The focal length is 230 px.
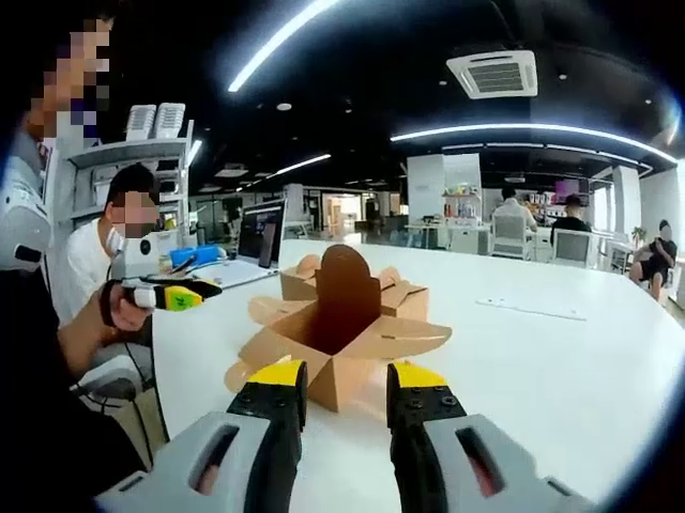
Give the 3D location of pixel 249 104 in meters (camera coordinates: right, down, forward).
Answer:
(-1.381, -2.201, 2.458)

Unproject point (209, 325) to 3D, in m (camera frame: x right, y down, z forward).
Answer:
(-0.277, 0.137, 0.380)

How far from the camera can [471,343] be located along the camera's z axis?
300 millimetres

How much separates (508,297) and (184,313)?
0.79m

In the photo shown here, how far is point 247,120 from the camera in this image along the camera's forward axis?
2906 mm

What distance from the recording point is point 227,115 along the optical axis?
263.4cm

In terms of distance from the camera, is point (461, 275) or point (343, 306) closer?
point (343, 306)

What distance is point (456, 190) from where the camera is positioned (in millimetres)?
3511

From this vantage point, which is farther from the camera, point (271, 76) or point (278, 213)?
point (271, 76)

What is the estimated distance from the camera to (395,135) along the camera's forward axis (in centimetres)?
377.7

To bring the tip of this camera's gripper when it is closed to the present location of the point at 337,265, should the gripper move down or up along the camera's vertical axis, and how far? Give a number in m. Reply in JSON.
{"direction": "up", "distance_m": 0.046}

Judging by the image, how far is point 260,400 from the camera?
65mm

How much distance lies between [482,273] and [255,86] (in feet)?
10.11

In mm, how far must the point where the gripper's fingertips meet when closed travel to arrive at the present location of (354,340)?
78

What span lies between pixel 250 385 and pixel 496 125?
161.29 inches

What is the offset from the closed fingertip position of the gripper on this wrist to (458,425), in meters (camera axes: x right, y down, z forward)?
(0.024, -0.002, -0.078)

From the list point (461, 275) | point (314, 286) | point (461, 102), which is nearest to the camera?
point (314, 286)

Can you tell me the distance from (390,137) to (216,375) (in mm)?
4559

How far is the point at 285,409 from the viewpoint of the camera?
61mm

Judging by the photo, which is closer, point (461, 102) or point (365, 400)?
point (365, 400)

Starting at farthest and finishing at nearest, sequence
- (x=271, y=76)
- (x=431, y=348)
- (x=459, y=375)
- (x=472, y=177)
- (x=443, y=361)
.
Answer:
(x=472, y=177) > (x=271, y=76) > (x=443, y=361) > (x=459, y=375) > (x=431, y=348)

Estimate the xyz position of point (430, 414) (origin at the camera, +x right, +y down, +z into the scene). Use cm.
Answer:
(3.0, 5.5, 6.2)

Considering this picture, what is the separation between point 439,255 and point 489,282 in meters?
0.42

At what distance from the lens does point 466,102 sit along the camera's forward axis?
7.388ft

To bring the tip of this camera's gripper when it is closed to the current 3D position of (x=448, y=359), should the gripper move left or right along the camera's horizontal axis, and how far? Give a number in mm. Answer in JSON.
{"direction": "right", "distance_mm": 133}

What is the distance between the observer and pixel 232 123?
2.89 m

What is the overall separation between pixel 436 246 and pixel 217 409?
4654 mm
